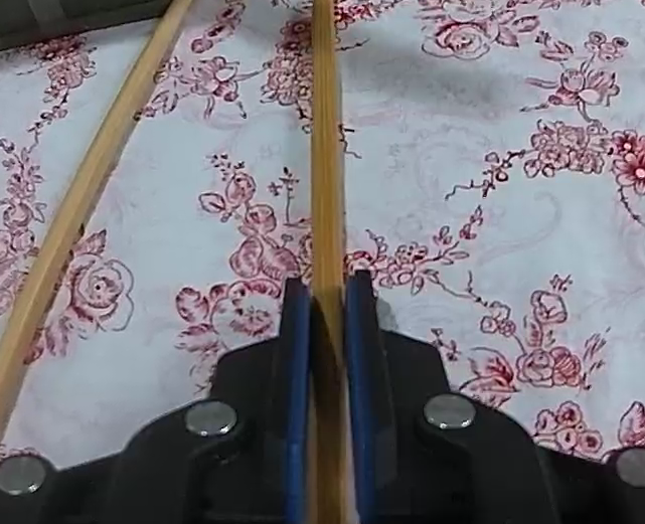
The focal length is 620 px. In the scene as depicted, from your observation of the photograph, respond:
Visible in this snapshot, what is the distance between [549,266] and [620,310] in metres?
0.019

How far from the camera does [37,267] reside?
0.473 feet

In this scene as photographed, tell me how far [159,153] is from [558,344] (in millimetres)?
113

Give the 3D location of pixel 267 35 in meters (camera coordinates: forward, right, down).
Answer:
(0.183, -0.018, -0.070)

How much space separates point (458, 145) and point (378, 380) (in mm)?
80

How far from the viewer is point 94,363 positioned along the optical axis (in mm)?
135

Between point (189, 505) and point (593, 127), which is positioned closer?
point (189, 505)

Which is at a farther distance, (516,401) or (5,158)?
(5,158)

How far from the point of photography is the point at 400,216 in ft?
0.473

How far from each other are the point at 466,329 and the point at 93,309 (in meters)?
0.086

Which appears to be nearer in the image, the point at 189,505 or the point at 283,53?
the point at 189,505

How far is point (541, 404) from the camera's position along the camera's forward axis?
118 millimetres

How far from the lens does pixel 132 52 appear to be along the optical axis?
0.613ft

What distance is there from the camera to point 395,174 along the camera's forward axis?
15.0 centimetres

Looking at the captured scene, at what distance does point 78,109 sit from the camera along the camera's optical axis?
0.579ft

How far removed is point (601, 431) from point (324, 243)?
7.3 cm

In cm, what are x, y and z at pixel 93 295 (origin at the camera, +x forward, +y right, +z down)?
(14.3, -5.5, 0.9)

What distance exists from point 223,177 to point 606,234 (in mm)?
96

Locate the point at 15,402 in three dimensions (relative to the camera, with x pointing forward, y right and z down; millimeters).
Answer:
(131, -71, 36)

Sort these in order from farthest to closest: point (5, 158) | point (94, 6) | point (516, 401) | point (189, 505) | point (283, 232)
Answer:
point (94, 6)
point (5, 158)
point (283, 232)
point (516, 401)
point (189, 505)

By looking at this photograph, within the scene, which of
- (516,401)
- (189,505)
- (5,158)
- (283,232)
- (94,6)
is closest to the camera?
(189,505)

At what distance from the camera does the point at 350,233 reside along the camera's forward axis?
5.67 inches

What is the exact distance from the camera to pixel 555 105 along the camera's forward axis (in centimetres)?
15.5
